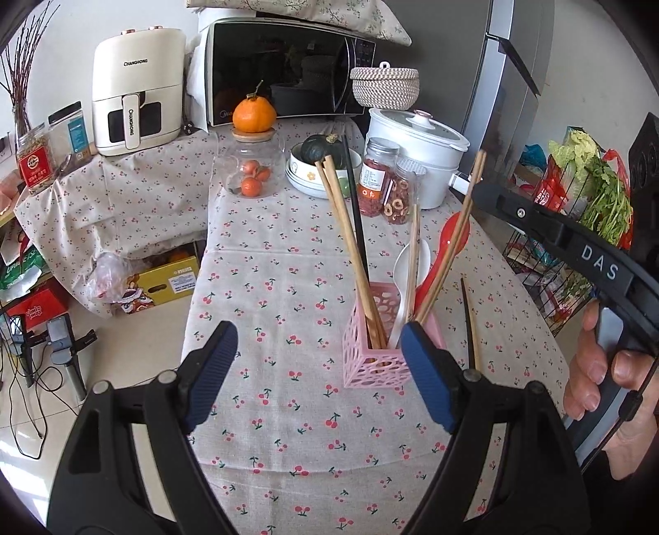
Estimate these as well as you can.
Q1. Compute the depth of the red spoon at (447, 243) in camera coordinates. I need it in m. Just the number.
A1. 0.197

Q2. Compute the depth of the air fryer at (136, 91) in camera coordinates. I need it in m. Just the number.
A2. 0.330

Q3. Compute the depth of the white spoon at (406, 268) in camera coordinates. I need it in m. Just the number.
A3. 0.220

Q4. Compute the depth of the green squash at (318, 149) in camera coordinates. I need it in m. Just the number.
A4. 0.463

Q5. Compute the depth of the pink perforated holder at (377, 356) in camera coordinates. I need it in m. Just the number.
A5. 0.192

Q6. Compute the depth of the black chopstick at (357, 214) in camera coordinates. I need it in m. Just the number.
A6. 0.202

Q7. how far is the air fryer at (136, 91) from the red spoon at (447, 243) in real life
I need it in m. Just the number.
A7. 0.602

